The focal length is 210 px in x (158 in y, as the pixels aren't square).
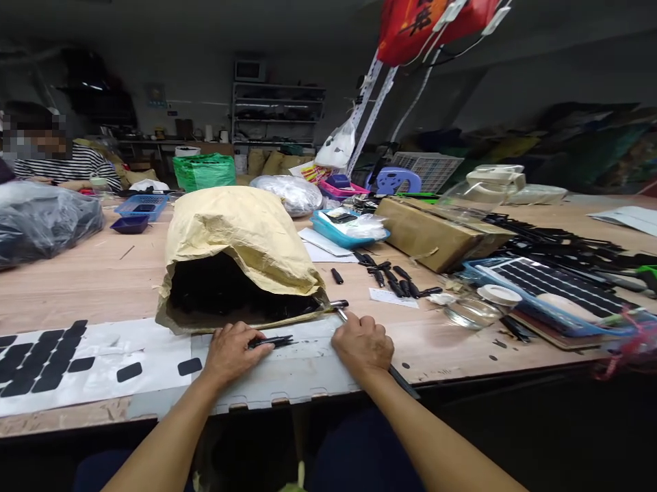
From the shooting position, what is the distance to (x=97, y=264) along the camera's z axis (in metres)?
0.436

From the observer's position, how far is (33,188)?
1.298 feet

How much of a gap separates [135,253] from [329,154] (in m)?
1.191

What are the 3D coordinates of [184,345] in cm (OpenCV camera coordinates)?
(-26.7, 26.2, 34.8)

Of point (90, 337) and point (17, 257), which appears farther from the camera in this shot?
point (17, 257)

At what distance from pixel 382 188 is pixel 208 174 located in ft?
4.535

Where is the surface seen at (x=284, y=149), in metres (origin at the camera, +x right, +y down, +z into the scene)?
(-0.726, -2.254, 3.750)

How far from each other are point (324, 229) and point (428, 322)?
1.556ft

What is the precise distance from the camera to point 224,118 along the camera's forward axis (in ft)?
11.041

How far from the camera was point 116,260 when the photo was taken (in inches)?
18.68

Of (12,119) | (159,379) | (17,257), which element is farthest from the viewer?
(12,119)

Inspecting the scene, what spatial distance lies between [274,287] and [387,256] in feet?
1.725

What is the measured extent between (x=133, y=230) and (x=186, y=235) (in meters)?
0.618

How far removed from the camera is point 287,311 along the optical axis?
48.5cm

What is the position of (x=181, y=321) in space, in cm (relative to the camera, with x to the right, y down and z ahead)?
(-29.5, 21.7, 37.7)

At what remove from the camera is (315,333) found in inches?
18.84

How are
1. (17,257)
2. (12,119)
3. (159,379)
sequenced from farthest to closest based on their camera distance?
(12,119), (17,257), (159,379)

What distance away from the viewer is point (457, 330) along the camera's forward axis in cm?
63.5

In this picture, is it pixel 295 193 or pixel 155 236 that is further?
pixel 295 193

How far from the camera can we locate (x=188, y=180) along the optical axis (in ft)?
3.489

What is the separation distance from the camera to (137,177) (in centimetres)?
208.7

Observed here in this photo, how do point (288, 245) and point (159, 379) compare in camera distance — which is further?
point (288, 245)

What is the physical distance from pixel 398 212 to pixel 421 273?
0.300 meters
